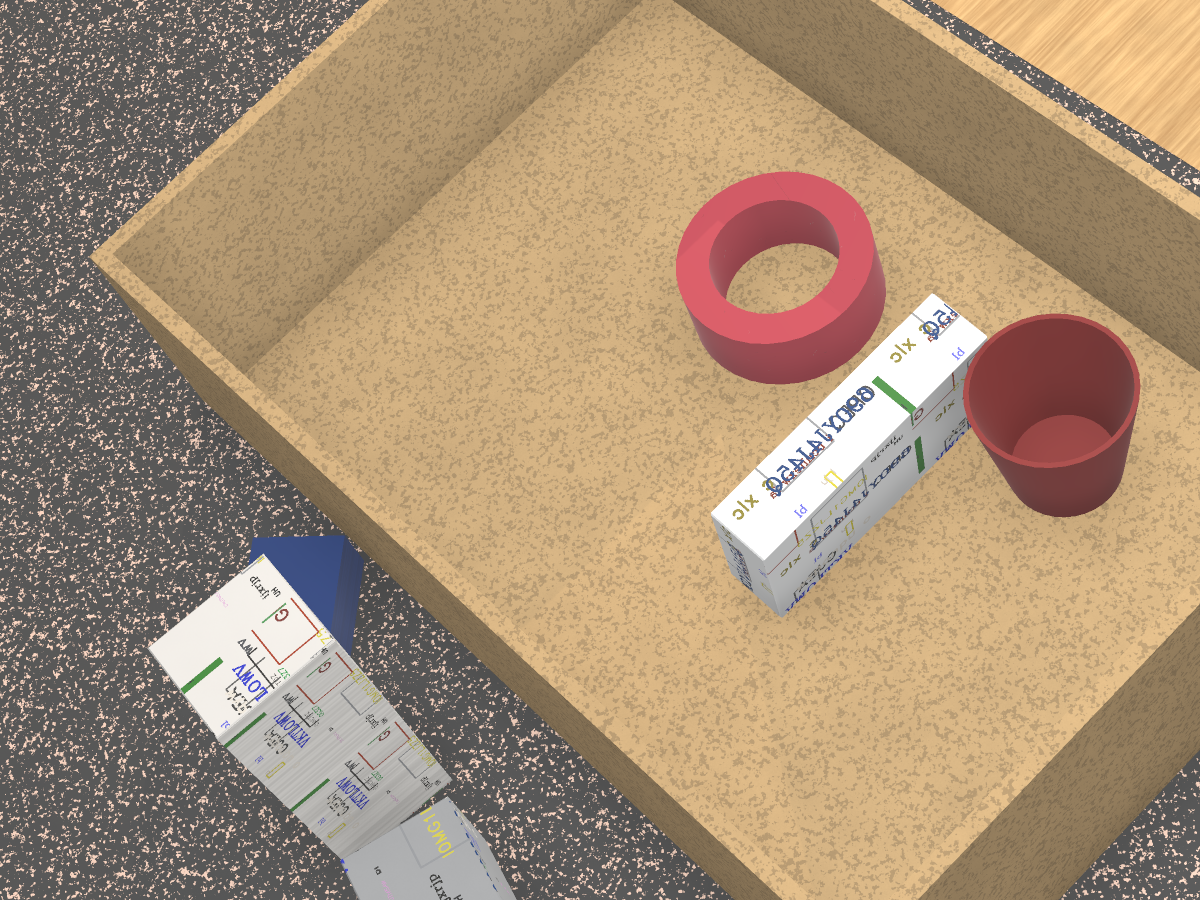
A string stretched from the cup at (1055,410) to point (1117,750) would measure 0.26 meters.
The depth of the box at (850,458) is 1.35 meters.
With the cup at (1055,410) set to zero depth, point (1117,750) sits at -0.20 meters.
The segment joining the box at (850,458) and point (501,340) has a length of 0.28 meters.
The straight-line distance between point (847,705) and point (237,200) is 0.45 meters.
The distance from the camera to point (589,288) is 1.55 meters.
